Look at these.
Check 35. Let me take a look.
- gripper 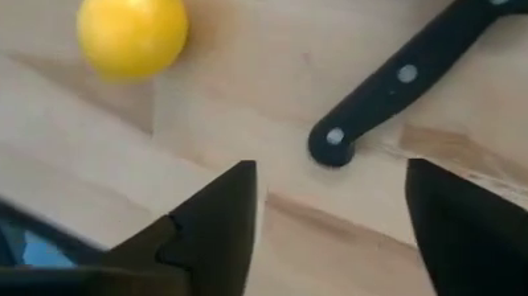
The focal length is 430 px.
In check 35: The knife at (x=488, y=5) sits 76 mm from the gripper's fingertips.
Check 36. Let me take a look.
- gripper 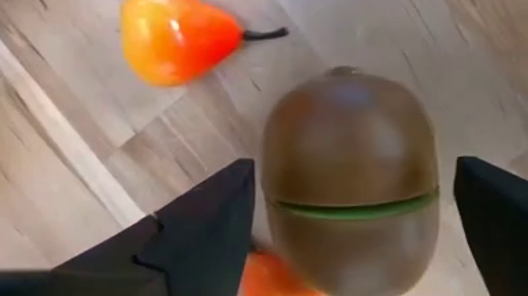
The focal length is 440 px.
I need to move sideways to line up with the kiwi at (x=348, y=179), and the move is 4 mm left.
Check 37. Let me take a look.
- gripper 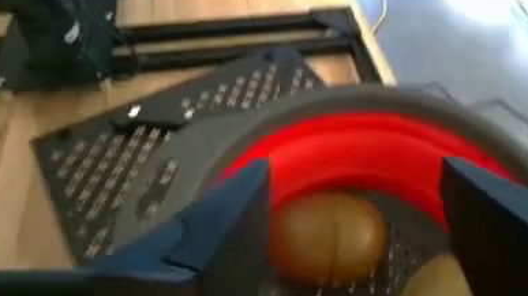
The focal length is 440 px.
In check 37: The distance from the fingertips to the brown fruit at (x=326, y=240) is 142 mm.
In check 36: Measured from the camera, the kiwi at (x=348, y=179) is 109 mm away.
